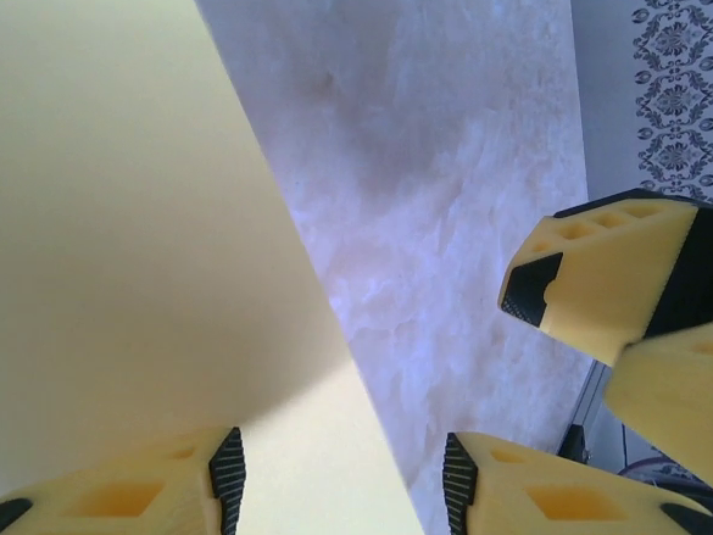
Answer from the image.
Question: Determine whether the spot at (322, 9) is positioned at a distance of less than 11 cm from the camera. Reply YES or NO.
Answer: NO

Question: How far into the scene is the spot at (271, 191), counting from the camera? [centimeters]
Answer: The depth is 17.0 cm.

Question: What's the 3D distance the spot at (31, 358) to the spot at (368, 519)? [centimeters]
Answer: That's roughly 16.6 cm.

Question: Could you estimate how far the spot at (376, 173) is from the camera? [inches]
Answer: I'd estimate 8.6 in.

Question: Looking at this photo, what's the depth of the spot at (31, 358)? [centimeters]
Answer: 11.1 cm or so.

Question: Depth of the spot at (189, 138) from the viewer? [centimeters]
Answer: I'd say 14.4 cm.

